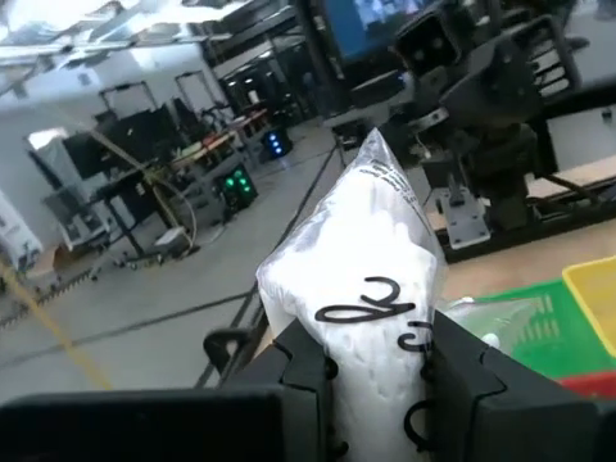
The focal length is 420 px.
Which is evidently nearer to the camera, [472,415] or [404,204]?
[472,415]

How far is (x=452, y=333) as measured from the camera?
0.08 m

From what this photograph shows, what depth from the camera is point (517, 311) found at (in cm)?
33.5

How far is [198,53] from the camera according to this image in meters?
5.17

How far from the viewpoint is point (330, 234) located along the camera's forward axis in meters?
0.10

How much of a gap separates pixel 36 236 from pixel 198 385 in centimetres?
412.6

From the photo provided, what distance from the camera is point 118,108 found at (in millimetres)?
4988

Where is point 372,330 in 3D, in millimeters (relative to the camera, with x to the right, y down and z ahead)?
(13, 20, 81)

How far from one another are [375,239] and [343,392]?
35mm

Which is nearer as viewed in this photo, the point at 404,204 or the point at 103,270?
the point at 404,204

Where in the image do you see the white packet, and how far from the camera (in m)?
(358, 275), 0.090 m

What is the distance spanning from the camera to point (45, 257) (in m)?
5.19

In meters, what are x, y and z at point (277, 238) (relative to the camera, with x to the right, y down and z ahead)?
(-0.250, 0.061, 3.552)

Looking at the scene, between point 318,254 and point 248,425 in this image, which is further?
point 318,254

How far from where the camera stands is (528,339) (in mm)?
329

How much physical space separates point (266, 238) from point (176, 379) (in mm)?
1632

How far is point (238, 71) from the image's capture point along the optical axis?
5.16 metres

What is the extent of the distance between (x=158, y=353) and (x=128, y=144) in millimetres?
2637
